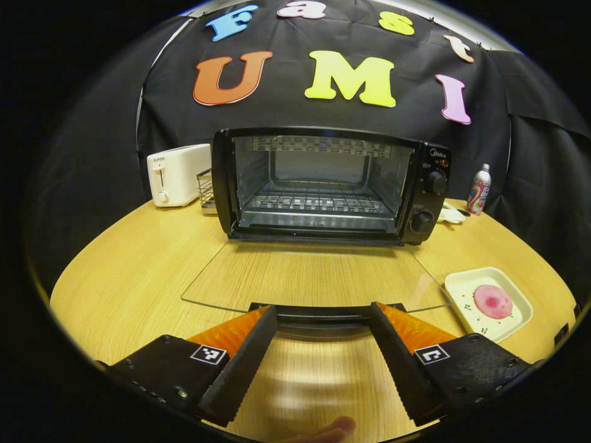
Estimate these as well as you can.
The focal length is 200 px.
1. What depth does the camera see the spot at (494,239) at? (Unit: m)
0.304
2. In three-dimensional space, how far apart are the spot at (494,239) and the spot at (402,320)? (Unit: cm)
48.0
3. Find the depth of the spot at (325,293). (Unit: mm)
222
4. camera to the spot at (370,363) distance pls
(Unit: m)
0.129
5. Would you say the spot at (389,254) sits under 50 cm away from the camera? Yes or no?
yes
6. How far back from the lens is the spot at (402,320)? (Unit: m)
0.100
